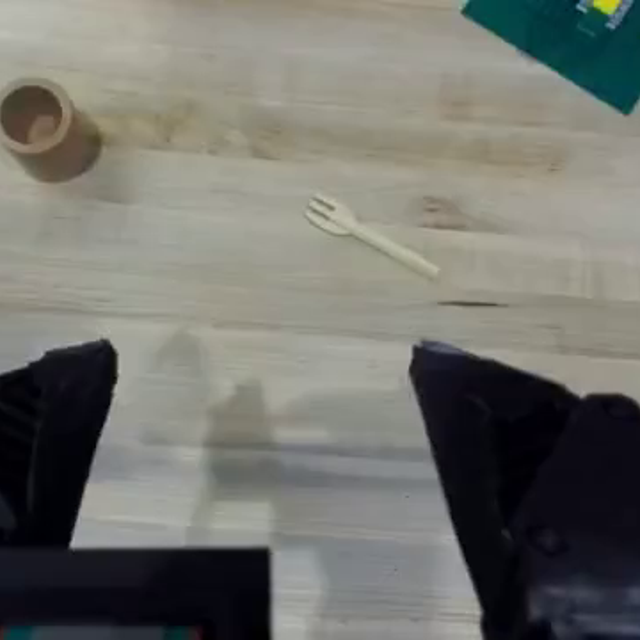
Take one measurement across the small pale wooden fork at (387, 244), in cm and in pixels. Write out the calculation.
Real size ≈ 11.3 cm
Endpoints: (307, 204), (439, 270)
Apparent size = √((439 - 307)² + (270 - 204)²) = 148 px
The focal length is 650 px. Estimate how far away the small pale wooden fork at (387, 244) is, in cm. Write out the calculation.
Distance from the camera = focal length × real size / apparent size = 650 × 11.3 / 148 = 49.6 cm
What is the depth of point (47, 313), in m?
0.488
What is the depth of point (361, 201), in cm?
50.9
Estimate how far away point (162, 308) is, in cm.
49.1
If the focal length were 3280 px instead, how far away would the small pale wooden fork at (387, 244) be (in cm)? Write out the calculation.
Distance from the camera = focal length × real size / apparent size = 3280 × 11.3 / 148 = 250.4 cm
